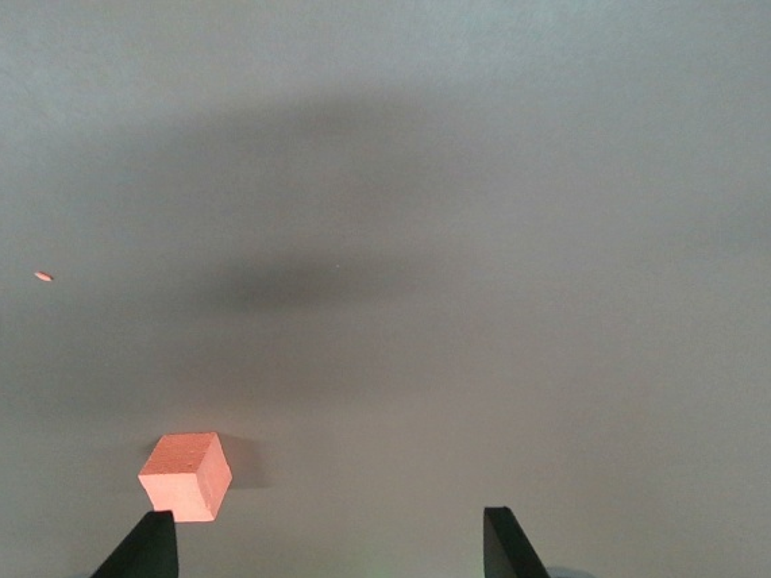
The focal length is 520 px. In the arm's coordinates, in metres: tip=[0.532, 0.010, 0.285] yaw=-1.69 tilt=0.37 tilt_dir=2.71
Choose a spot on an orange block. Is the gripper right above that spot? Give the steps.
Orange block: at (188, 477)
Spot straight below the gripper: (390, 237)
Gap right in the image ≈ -0.183 m
Gap up in the image ≈ -0.220 m
Image right, in the arm's axes = (cos(yaw), sin(yaw)) = (cos(-1.69), sin(-1.69)) = (-0.119, -0.993)
Image up, in the arm's axes = (-sin(yaw), cos(yaw)) = (0.993, -0.119)
Move = gap right × image right + gap up × image up = -0.183 × (-0.119, -0.993) + (-0.220) × (0.993, -0.119) = (-0.197, 0.208) m
New position = tip + move = (0.532, 0.010) + (-0.197, 0.208) = (0.335, 0.218) m
Length of the move = √((-0.197)² + 0.208²) = 0.286 m
Lined up (within 0.02 m)? 0.286 ≥ 0.02, so no
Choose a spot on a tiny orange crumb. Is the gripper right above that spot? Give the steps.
Tiny orange crumb: at (46, 278)
Spot straight below the gripper: (390, 237)
Gap right in the image ≈ -0.314 m
Gap up in the image ≈ -0.047 m
Image right, in the arm's axes = (cos(yaw), sin(yaw)) = (cos(-1.69), sin(-1.69)) = (-0.119, -0.993)
Image up, in the arm's axes = (-sin(yaw), cos(yaw)) = (0.993, -0.119)
Move = gap right × image right + gap up × image up = -0.314 × (-0.119, -0.993) + (-0.047) × (0.993, -0.119) = (-0.009, 0.317) m
New position = tip + move = (0.532, 0.010) + (-0.009, 0.317) = (0.523, 0.327) m
Length of the move = √((-0.009)² + 0.317²) = 0.317 m
Lined up (within 0.02 m)? 0.317 ≥ 0.02, so no
